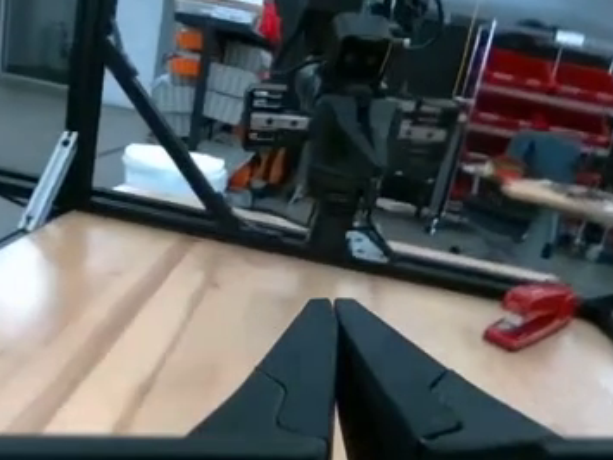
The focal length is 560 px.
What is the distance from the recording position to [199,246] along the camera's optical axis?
72.5cm

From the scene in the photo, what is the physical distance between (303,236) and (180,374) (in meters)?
0.376

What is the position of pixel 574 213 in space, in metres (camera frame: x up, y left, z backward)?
(0.070, -1.126, -2.424)

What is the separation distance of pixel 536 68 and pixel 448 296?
11.551 ft

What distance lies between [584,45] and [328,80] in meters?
4.029

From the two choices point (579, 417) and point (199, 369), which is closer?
point (199, 369)

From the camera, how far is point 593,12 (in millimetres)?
4437

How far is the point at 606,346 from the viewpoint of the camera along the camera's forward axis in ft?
2.245

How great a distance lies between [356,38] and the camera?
1.463 feet

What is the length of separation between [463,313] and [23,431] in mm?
506

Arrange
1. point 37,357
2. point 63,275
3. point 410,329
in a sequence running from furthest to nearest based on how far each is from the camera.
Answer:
point 410,329 → point 63,275 → point 37,357

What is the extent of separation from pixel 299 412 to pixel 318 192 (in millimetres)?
651

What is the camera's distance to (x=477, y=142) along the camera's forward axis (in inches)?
154.32

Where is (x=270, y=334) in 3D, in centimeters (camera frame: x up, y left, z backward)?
(-9.9, 3.5, -53.5)

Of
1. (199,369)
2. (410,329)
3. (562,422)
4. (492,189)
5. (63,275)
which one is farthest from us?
(492,189)

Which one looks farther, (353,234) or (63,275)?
(353,234)

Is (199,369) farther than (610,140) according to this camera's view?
No

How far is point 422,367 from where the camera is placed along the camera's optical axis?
0.077 metres

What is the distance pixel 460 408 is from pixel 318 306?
41mm

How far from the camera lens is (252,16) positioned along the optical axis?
2579 millimetres

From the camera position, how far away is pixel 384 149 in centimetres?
43.0

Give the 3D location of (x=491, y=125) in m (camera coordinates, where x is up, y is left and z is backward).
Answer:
(0.704, -1.236, -3.831)

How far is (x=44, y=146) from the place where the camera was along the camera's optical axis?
3762 millimetres
